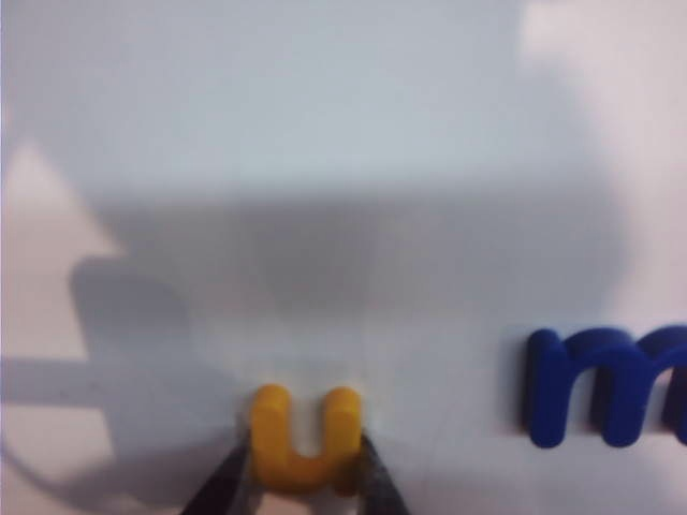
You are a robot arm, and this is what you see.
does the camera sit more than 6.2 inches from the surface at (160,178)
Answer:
Nope
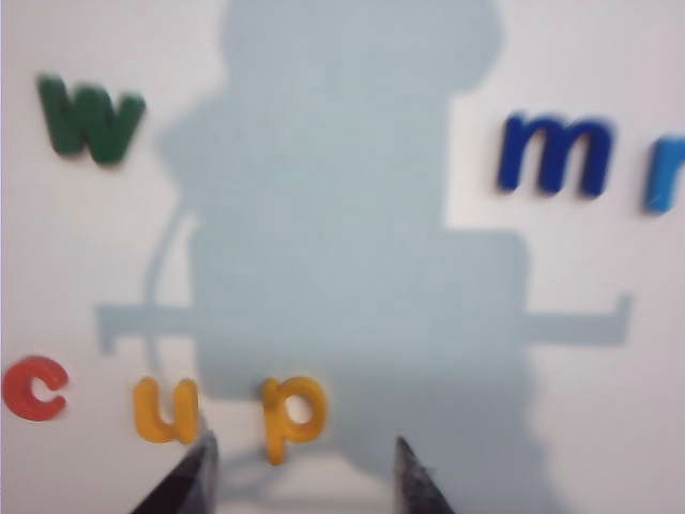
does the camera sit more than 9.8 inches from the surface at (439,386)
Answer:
Nope
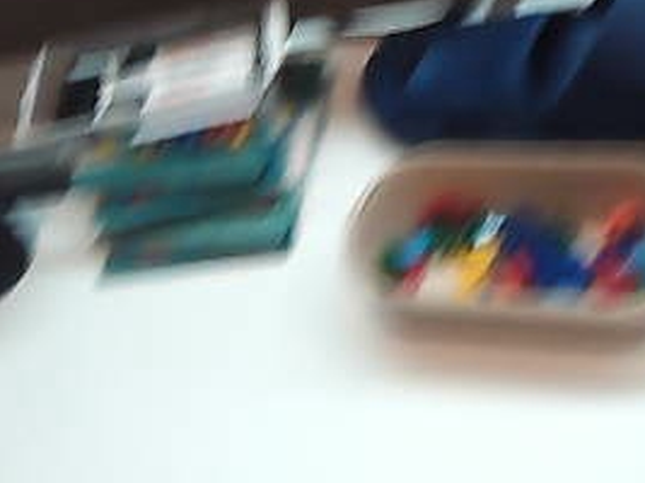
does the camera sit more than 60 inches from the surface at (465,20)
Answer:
Nope
